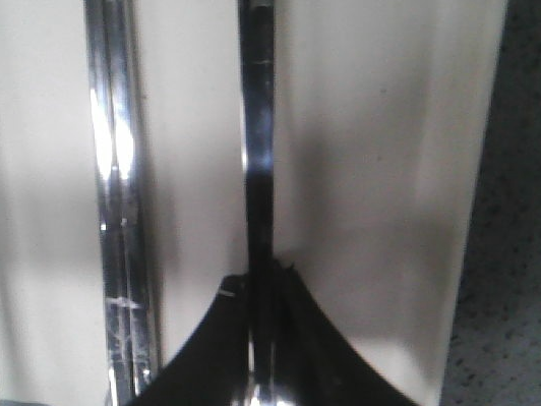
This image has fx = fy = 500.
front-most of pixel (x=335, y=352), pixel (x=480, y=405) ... pixel (x=335, y=352)
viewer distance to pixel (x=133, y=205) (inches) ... 4.7
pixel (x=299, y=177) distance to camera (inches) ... 4.7
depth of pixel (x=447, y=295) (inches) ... 5.2
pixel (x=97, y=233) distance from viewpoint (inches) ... 4.9
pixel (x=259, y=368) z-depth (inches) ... 4.9
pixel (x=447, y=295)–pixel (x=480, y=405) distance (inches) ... 1.5
